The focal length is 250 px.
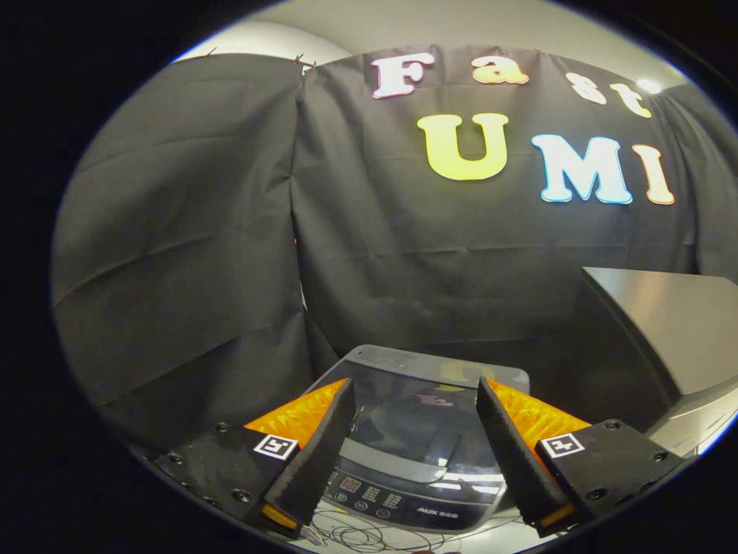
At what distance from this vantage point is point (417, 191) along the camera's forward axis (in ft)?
2.649

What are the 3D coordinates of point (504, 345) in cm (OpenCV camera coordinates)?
(49.5, 29.3, 80.5)

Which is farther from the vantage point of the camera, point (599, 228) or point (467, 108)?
point (467, 108)

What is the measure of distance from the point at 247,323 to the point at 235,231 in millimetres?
324

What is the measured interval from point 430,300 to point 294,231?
558 mm

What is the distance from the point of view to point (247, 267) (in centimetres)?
72.7

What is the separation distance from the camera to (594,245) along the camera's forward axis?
590mm

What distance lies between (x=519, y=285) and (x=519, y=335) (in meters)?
0.220

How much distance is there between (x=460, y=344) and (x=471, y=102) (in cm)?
106.8

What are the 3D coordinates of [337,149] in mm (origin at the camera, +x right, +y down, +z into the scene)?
(-135, -520, 797)

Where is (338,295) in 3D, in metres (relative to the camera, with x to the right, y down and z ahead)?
(-0.109, 0.075, 0.889)

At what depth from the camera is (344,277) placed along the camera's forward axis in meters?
0.883

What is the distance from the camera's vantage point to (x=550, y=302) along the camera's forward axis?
70.9 cm

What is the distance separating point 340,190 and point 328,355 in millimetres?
680

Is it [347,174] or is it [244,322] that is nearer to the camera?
[244,322]

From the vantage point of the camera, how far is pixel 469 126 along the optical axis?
27.28 inches

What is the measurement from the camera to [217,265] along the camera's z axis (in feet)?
2.143

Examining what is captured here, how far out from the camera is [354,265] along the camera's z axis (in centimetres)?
87.9

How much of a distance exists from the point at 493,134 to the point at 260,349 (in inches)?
45.03

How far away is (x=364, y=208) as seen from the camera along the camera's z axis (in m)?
0.840
